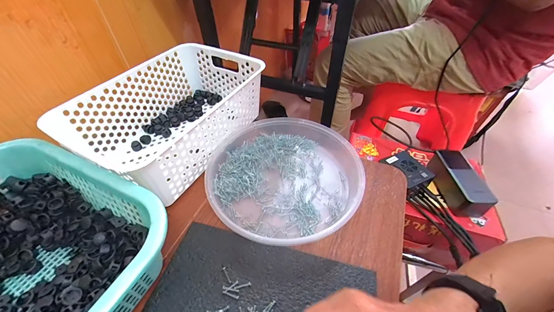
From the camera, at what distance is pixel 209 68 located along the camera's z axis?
52.1 cm

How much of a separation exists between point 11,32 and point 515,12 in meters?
0.920

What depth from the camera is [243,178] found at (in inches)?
15.39

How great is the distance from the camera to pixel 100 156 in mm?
419

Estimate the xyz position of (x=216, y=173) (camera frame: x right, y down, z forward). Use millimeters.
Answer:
(-96, 28, 383)

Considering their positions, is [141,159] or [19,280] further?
[141,159]

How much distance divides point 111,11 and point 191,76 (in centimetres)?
17.9

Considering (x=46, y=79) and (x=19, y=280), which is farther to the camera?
(x=46, y=79)

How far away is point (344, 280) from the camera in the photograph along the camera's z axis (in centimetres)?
29.0

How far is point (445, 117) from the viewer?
757 mm

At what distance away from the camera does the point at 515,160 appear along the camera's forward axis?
4.410 feet

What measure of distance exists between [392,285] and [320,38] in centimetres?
124.6

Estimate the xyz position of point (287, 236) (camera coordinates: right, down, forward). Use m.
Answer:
(0.014, 0.110, 0.332)

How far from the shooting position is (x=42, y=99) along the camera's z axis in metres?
0.404

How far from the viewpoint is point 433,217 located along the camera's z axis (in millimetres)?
439

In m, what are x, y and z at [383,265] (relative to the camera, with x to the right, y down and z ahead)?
(0.136, 0.140, 0.310)

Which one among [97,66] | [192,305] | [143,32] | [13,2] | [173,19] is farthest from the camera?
[173,19]

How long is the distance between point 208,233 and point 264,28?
1117mm

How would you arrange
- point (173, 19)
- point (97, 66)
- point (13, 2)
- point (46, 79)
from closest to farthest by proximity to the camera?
point (13, 2)
point (46, 79)
point (97, 66)
point (173, 19)

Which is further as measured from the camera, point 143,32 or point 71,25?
point 143,32

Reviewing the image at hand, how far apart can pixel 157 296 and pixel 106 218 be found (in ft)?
0.388

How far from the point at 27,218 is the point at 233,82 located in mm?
388

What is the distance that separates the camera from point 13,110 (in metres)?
0.374
